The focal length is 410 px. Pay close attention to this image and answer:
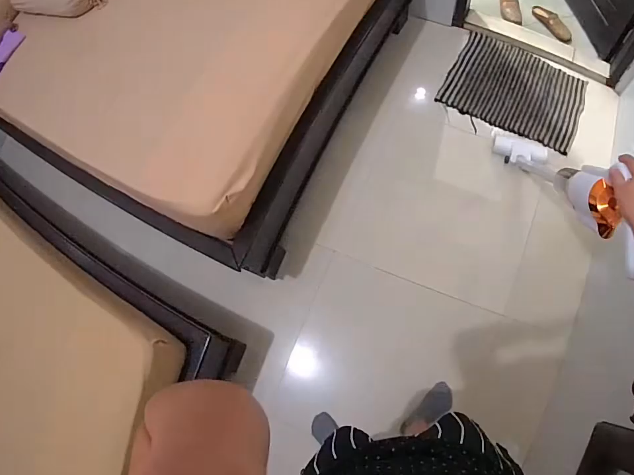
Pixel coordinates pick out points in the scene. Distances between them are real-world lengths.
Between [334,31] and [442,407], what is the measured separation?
116.0cm

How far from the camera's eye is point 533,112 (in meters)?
1.318

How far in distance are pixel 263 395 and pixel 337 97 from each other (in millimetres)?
985

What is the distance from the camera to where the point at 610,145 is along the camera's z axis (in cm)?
124.9

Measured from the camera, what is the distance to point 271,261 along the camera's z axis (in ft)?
4.129

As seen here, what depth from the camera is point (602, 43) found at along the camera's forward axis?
1.303 metres

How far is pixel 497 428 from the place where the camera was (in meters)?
1.094

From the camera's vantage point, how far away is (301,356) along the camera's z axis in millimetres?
1266

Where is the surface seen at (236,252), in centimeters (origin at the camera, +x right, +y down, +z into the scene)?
(-20.8, 4.0, 103.4)

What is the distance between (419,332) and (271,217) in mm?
570

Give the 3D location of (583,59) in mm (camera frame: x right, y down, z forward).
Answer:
(1110, -777, 1344)

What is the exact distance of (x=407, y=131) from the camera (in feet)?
4.504

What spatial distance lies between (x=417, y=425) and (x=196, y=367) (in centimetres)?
66.0

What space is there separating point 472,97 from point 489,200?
1.369 feet

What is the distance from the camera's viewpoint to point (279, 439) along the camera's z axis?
120.5 cm

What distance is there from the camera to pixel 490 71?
4.521 ft

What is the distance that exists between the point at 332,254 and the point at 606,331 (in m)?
0.935

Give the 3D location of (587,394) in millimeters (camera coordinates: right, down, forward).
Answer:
(827, 523, 1014)
